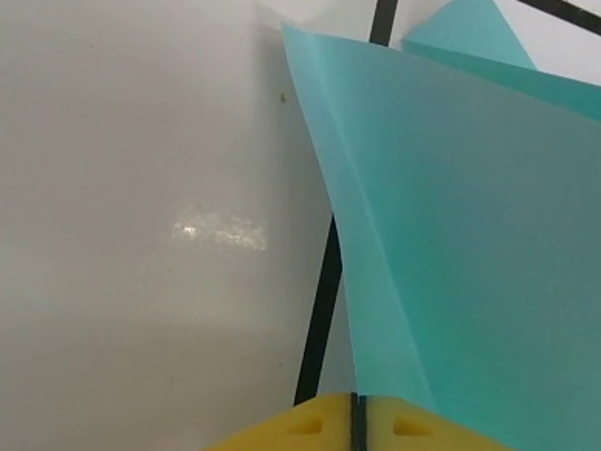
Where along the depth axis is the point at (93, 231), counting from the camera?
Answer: 9.7 cm
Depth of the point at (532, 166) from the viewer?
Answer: 11.9 cm
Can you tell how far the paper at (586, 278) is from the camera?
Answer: 12.5 cm
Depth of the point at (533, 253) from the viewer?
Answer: 12.0 cm
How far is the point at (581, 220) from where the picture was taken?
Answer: 12.4 cm
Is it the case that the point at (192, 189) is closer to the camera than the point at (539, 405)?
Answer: Yes
